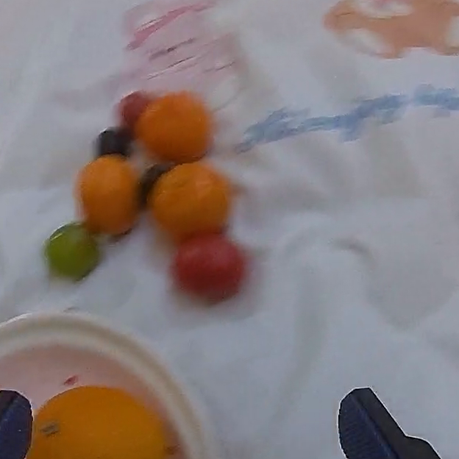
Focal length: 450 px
Q1. If this photo were mirrored left-to-right, would the red fruit at [209, 265] then appear to the left of the orange at [98, 447]?
A1. yes

Q2. Answer false or true: the red fruit at [209, 265] is to the left of the orange at [98, 447].
A2. false

